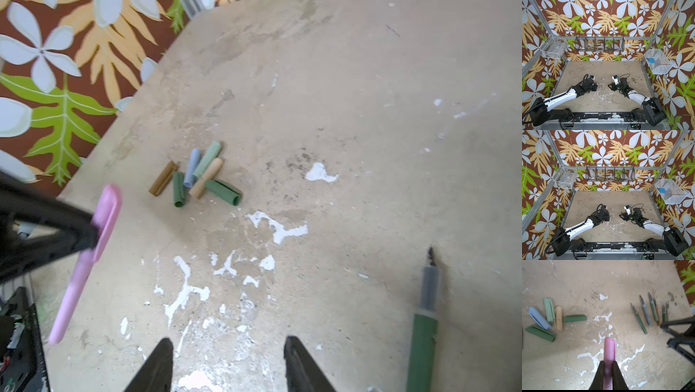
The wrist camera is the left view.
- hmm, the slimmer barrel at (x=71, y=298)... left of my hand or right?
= left
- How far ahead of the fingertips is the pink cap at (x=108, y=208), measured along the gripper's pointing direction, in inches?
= 3.6
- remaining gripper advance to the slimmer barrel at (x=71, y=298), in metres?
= 0.080
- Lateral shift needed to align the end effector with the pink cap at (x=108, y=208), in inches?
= left: 3.1
